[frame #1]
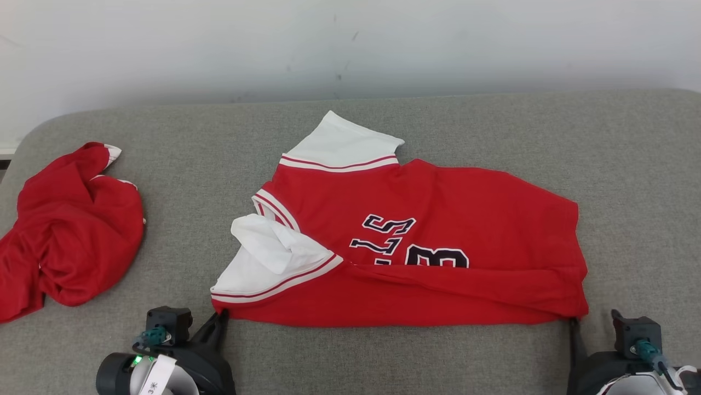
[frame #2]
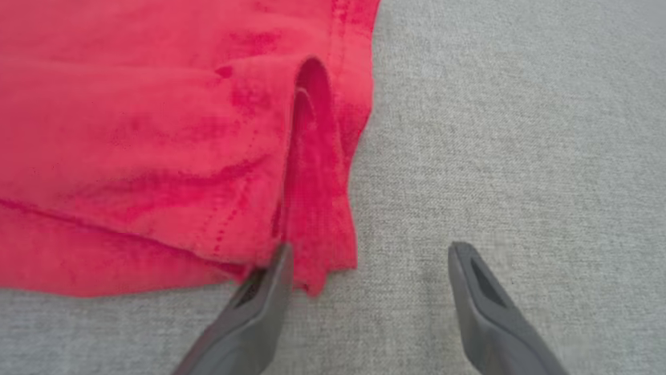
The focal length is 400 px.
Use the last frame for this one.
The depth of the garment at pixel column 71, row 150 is 0.103 meters.
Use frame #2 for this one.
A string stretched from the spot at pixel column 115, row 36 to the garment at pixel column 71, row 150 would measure 0.061 meters.
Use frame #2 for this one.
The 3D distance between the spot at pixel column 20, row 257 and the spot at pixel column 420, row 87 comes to 0.139 meters.
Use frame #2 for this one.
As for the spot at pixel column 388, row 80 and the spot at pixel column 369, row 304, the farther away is the spot at pixel column 388, row 80.
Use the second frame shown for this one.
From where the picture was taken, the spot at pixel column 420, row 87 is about 0.161 meters away.
